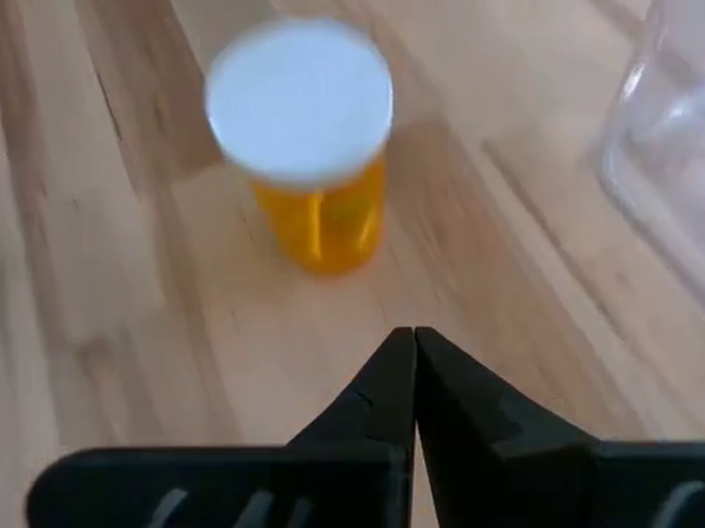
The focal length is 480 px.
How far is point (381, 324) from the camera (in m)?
0.154
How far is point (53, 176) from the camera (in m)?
0.185
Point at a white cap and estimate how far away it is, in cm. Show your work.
Location: (300, 88)
Edge pixels: (206, 103), (392, 103)
Span in pixels = 392 − 206 = 186 px
Actual span ≈ 4.2 cm
Distance from the camera = focal length × actual span ÷ span in pixels = 480 × 4.2 ÷ 186 = 10.8 cm
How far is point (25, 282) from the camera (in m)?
0.166
